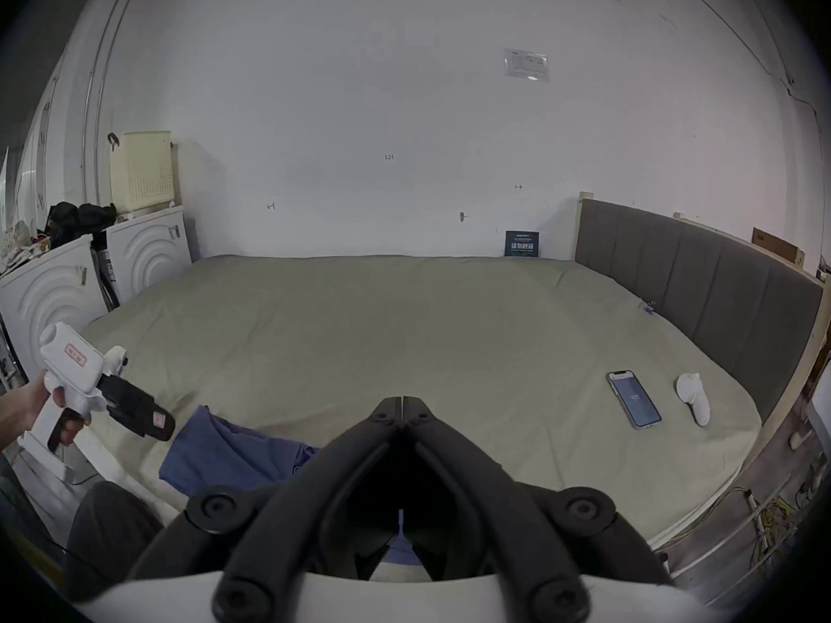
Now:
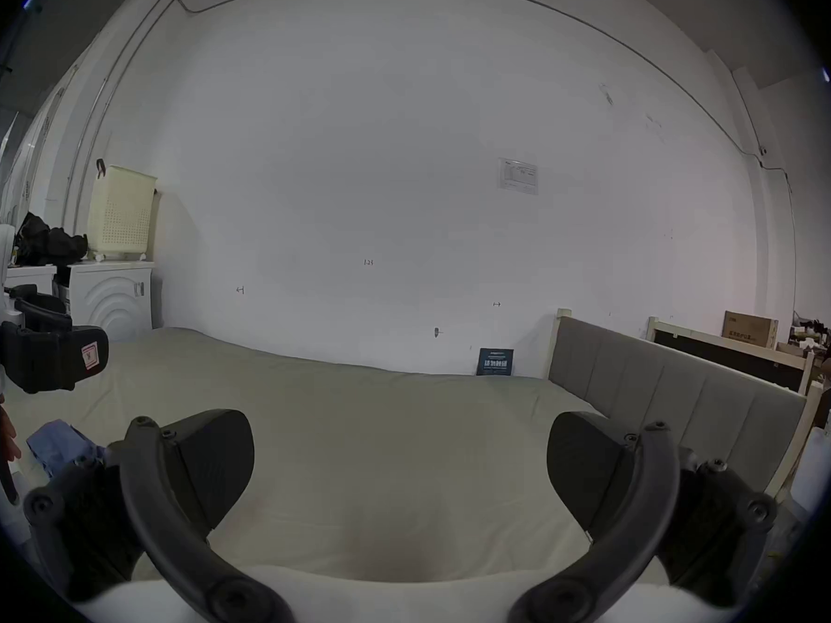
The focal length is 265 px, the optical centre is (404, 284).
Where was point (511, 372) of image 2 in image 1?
[538, 253]
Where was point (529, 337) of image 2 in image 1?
[553, 220]
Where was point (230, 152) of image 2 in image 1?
[238, 87]
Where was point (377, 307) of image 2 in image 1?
[402, 198]
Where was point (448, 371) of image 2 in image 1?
[475, 253]
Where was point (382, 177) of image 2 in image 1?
[391, 77]
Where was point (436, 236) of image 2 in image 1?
[451, 125]
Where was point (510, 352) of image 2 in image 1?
[535, 235]
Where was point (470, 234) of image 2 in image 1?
[484, 121]
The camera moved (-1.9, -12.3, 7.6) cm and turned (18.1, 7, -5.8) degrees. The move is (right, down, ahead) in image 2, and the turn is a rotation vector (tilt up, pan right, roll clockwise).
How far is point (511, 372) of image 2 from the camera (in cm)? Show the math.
Same point in image 1: (538, 253)
Lens distortion: too large to triangulate
Depth ≈ 121.7 cm
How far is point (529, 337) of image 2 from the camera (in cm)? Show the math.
Same point in image 1: (553, 220)
Lens distortion: too large to triangulate
Depth ≈ 121.7 cm
